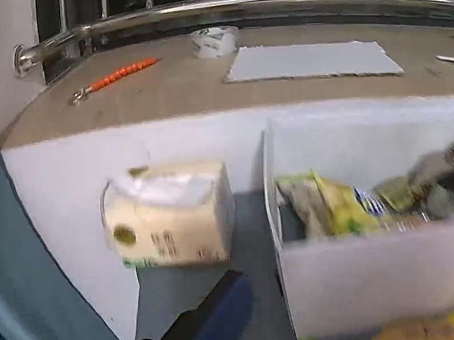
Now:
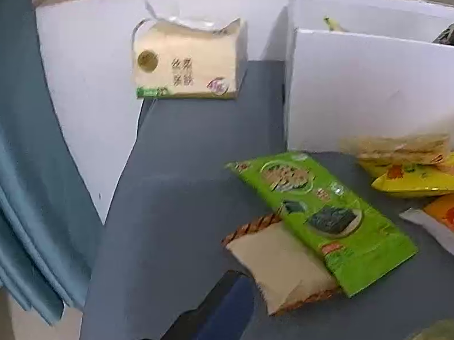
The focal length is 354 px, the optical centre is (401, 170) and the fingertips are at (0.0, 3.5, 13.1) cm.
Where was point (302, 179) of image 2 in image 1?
out of view
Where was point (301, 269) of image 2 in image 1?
out of view
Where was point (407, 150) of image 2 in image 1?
out of view
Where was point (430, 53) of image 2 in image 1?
[444, 242]
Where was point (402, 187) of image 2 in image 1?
out of view
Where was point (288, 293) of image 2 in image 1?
out of view
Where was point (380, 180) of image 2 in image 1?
out of view
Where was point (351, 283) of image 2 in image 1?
out of view
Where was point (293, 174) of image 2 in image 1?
out of view
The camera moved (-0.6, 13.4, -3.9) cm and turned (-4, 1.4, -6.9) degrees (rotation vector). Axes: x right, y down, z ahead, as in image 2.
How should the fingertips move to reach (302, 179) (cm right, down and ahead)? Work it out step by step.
In image 1: out of view, so can't triangulate
Depth ≈ 26.6 cm
Right of the camera ≈ -7.6 cm
Down from the camera ≈ 0.7 cm
Offset = (right, down, depth) - fingertips = (-7.6, 0.7, 26.6) - (0.0, 3.5, 13.1) = (-7.6, -2.8, 13.5) cm
Would closing now pinch that exact spot? no
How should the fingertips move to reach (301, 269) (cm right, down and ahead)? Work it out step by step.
In image 1: out of view, so can't triangulate
Depth ≈ 20.0 cm
Right of the camera ≈ -6.0 cm
Down from the camera ≈ 5.9 cm
Offset = (right, down, depth) - fingertips = (-6.0, 5.9, 20.0) - (0.0, 3.5, 13.1) = (-6.0, 2.4, 6.9) cm
Would closing now pinch that exact spot? no
